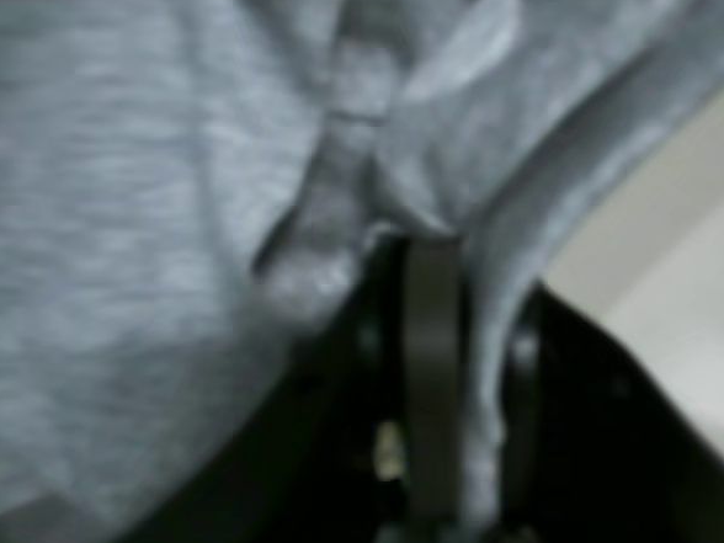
**Question:** Looking at this photo, is the surface at (241, 291) or the surface at (472, 283) farther from where the picture was taken? Return JSON.
**Answer:** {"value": "surface at (241, 291)"}

**Question:** Where along the depth axis is the surface at (709, 484), counting from the camera in cm? Return JSON.
**Answer:** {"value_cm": 6}

**Question:** how far away is the surface at (470, 0) from the camera in this shot
Answer in cm. Return JSON.
**Answer:** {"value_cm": 10}

**Question:** What's the camera's distance to the surface at (510, 291) in cm? Return JSON.
**Answer:** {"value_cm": 9}

**Question:** Estimate the camera's range to the surface at (313, 245). Answer in cm. Return JSON.
**Answer:** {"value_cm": 12}

